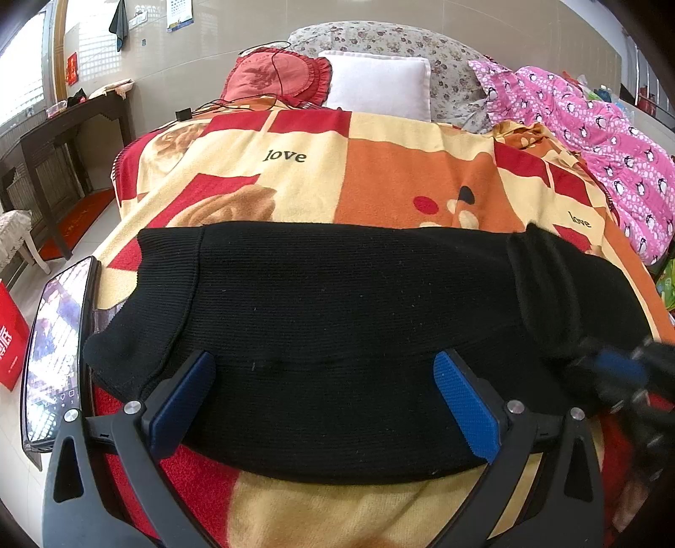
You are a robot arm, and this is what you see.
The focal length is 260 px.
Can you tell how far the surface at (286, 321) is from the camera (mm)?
122
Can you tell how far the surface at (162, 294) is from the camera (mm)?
128
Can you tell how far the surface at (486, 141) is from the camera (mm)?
301
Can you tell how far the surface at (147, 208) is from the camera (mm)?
228
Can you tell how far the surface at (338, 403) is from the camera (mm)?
99
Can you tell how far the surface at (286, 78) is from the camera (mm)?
695
